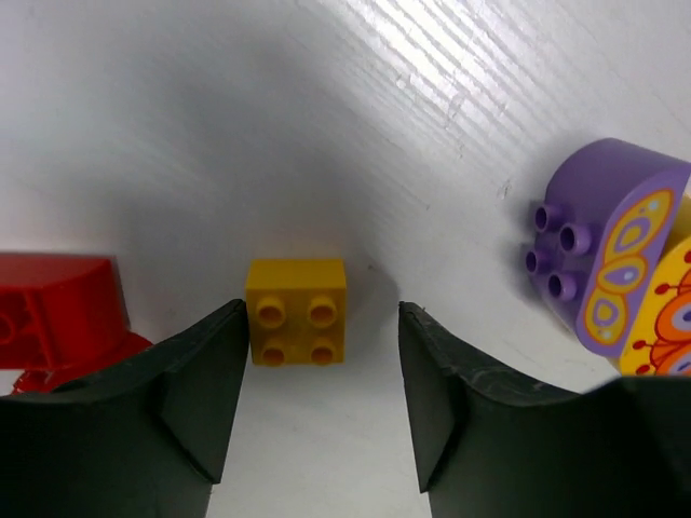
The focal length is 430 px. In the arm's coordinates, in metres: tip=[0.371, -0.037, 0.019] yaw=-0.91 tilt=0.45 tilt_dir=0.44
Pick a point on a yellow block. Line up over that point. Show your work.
Yellow block: pixel (296, 296)
Where the gripper would land: (322, 310)
Offset right in the image ≈ -0.008 m
Offset up in the image ≈ 0.014 m
Image right, in the arm's axes = (cos(yaw), sin(yaw)) = (cos(-0.91), sin(-0.91)) = (0.614, -0.790)
Image up, in the arm's axes = (-sin(yaw), cos(yaw)) = (0.790, 0.614)
Move = offset right × image right + offset up × image up = -0.008 × (0.614, -0.790) + 0.014 × (0.790, 0.614) = (0.006, 0.015) m
New position = tip + move = (0.371, -0.037) + (0.006, 0.015) = (0.377, -0.022) m
Length of the move = √(0.006² + 0.015²) = 0.016 m
Lined up already (within 0.02 m)? 0.016 < 0.02, so yes
